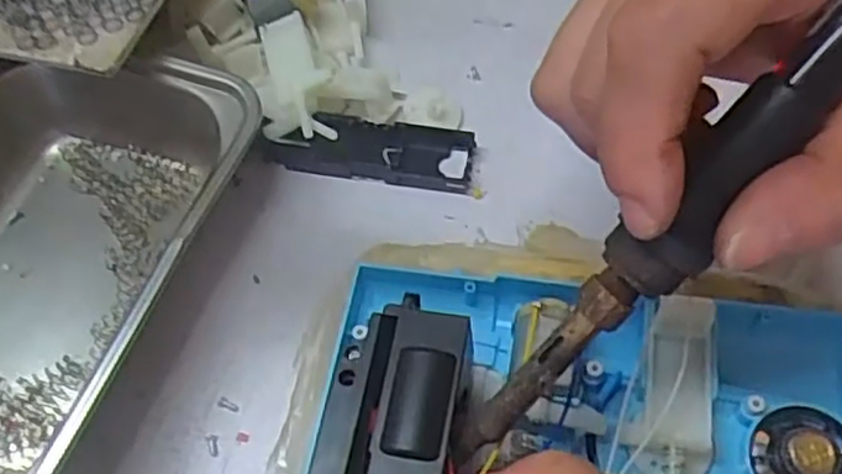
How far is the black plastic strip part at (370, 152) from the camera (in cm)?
31.0
